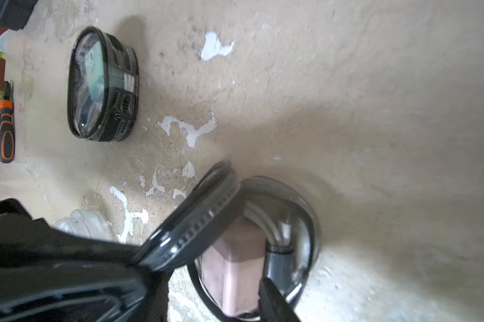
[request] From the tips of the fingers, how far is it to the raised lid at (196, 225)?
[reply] I estimate 3.7 cm.
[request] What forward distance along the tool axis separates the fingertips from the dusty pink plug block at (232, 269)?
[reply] Close to 2.0 cm.
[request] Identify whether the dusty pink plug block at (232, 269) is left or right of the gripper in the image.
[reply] Right, as far as I can tell.
